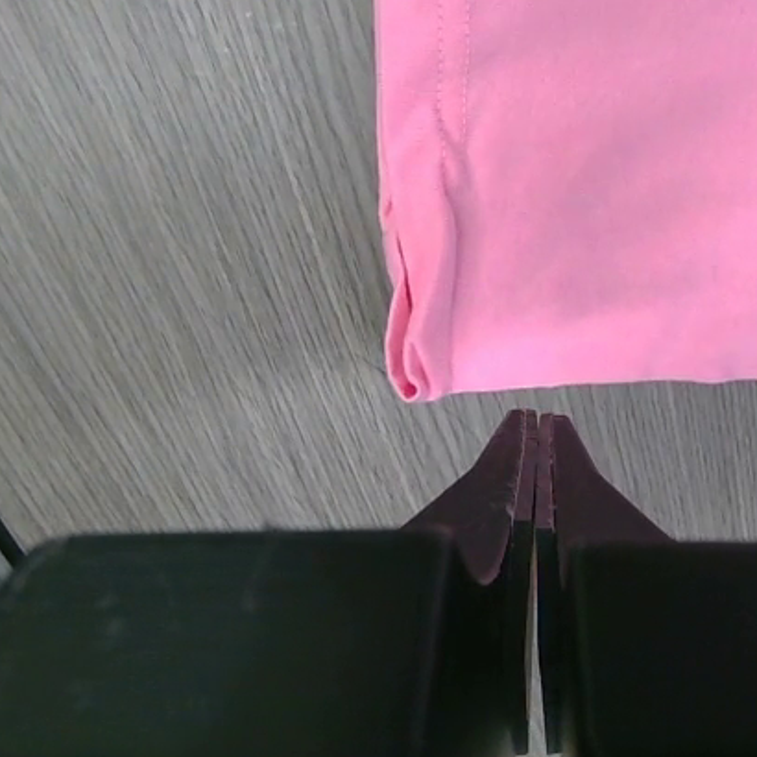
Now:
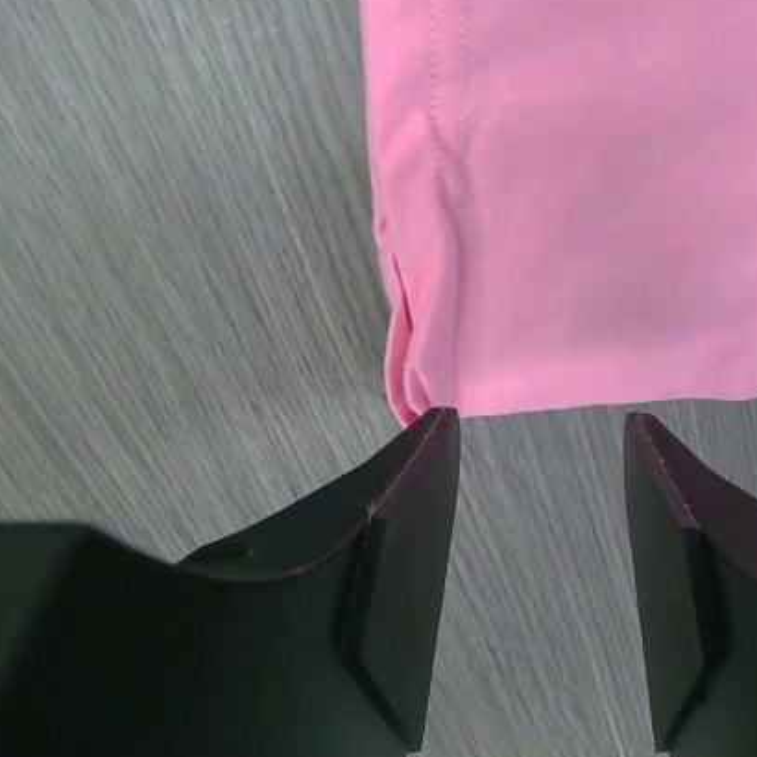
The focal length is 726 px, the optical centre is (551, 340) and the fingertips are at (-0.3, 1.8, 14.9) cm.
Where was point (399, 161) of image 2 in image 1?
[406, 149]
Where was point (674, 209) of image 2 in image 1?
[657, 201]
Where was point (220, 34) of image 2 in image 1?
[243, 26]
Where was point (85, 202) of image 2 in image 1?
[109, 179]
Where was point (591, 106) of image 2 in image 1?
[584, 103]
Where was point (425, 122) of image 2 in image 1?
[431, 114]
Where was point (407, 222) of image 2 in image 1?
[411, 206]
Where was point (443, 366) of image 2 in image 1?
[439, 344]
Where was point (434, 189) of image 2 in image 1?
[437, 176]
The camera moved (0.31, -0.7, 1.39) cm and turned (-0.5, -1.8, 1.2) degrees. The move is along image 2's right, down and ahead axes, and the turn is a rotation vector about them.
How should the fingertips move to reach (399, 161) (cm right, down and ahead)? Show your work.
Match in image 1: (406, 149)
Lens distortion: small
With the camera's turn undone = (406, 149) rotated by (0.5, 1.8, -1.2) degrees = (425, 146)
Disparity in x = 425 - 399 = 26 px
Pixels from centre = 425 - 551 = -126 px
Depth = (focal length * move right - pixels from centre * move ahead) / disparity = (726 * 0.31 - (-126) * 1.39) / 26 = (225.06 - (-175.14)) / 26 = 400.2 / 26 = 15.4 cm
Right of the camera = (x - centre x) * depth / focal length = (399 - 551) * 15.4 / 726 = -3.2 cm
Down from the camera = (y - centre y) * depth / focal length = (161 - 340) * 15.4 / 726 = -3.8 cm
Offset = (right, down, depth) - fingertips = (-3.2, -3.8, 15.4) - (-0.3, 1.8, 14.9) = (-2.9, -5.6, 0.5) cm
Would the fingertips close on that exact spot? no
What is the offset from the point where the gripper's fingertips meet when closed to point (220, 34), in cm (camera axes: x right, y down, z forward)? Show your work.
Match in image 1: (243, 26)
Lens distortion: small
With the camera's turn undone = (243, 26) rotated by (0.5, 1.8, -1.2) degrees = (262, 29)
Disparity in x = 262 - 220 = 42 px
Pixels from centre = 262 - 551 = -289 px
Depth = (focal length * move right - pixels from centre * move ahead) / disparity = (726 * 0.31 - (-289) * 1.39) / 42 = (225.06 - (-401.71)) / 42 = 626.77 / 42 = 14.9 cm
Right of the camera ~ -6.9 cm
Down from the camera ~ -6.4 cm
Offset = (right, down, depth) - fingertips = (-6.9, -6.4, 14.9) - (-0.3, 1.8, 14.9) = (-6.6, -8.2, 0.0) cm
Would the fingertips close on that exact spot? no
